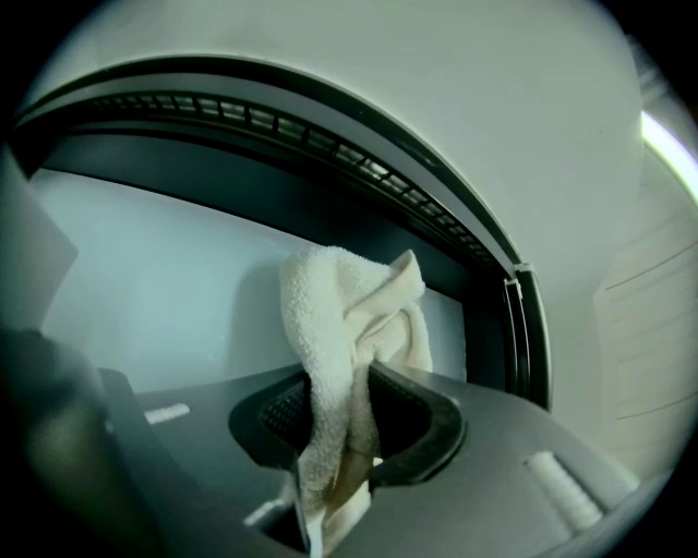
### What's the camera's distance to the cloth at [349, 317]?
Approximately 10.0 centimeters

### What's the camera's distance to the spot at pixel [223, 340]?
Approximately 8.4 centimeters

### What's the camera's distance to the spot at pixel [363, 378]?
Approximately 9.1 centimeters

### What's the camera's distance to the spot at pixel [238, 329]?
Approximately 9.1 centimeters

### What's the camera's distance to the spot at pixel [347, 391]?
Approximately 7.9 centimeters

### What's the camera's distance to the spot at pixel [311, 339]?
Approximately 8.1 centimeters

